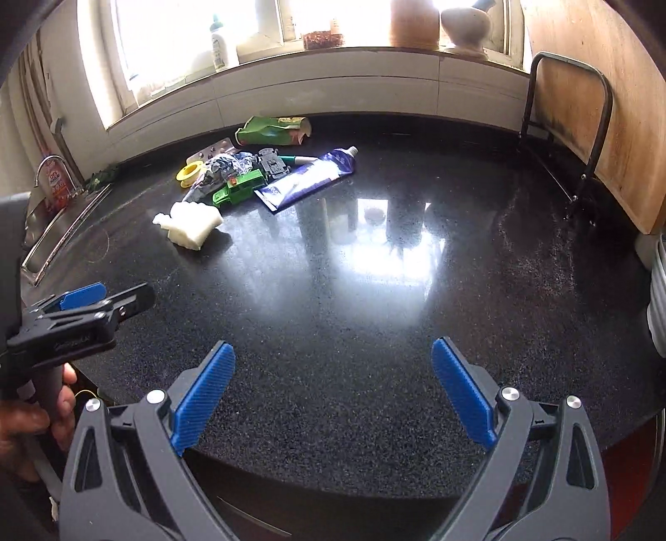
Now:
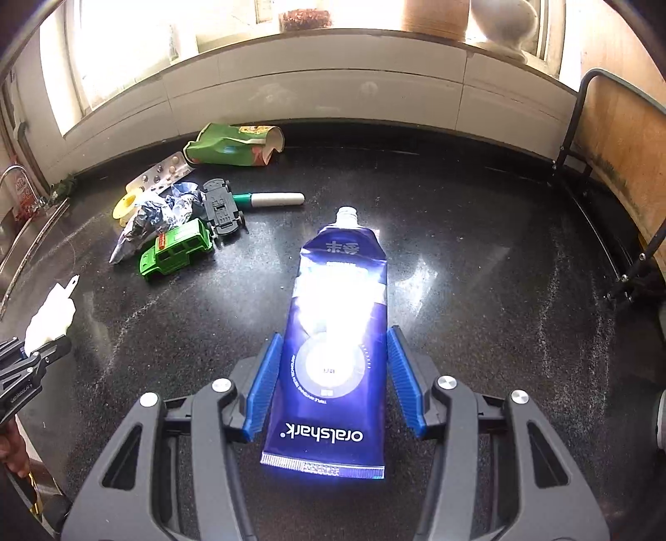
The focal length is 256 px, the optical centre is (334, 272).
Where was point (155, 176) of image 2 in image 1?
[208, 154]
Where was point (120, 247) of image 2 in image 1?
[191, 193]
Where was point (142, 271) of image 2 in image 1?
[216, 201]
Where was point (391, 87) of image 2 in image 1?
[387, 87]
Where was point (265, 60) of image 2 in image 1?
[295, 70]
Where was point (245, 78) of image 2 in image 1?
[280, 83]
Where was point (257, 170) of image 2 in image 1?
[293, 148]
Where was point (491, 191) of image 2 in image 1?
[465, 154]
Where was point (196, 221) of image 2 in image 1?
[258, 170]
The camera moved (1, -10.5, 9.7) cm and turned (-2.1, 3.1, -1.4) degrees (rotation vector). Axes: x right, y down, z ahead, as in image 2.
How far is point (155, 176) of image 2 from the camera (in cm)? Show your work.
In image 1: (208, 154)
Lens distortion: too large to triangulate
Depth ≈ 30.0 cm
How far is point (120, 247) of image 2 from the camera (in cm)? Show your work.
In image 1: (191, 193)
Lens distortion: too large to triangulate
Depth ≈ 20.1 cm
